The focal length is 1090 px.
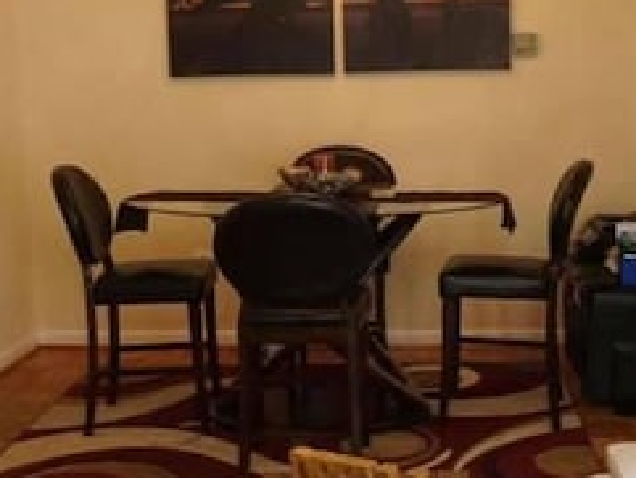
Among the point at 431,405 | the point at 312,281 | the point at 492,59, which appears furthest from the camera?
the point at 492,59

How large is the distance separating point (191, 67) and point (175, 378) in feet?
4.78

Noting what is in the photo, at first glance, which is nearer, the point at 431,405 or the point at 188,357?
the point at 431,405

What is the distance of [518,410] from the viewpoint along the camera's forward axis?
4119 millimetres

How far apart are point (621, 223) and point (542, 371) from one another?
747 millimetres

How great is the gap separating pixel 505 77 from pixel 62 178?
2161mm

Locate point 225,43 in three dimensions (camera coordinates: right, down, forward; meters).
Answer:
(-0.42, -0.91, 5.11)

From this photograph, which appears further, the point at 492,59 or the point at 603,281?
the point at 492,59

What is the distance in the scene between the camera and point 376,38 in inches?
198

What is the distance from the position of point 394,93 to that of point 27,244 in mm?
1894

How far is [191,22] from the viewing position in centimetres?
510

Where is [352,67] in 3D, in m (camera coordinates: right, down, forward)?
(0.16, -0.80, 5.06)

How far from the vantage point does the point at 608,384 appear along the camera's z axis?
405cm

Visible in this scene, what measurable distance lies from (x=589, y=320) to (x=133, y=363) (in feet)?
7.07

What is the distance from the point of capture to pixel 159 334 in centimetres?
543

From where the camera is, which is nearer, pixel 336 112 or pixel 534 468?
pixel 534 468

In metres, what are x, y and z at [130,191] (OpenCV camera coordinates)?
(-0.89, -0.23, 5.29)

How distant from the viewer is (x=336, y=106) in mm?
5119

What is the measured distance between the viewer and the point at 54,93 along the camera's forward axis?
207 inches

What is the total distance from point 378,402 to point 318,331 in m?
0.88

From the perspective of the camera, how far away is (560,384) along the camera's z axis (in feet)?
13.8

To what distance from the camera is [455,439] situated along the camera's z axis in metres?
3.83

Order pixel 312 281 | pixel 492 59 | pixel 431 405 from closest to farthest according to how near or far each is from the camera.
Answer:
1. pixel 312 281
2. pixel 431 405
3. pixel 492 59
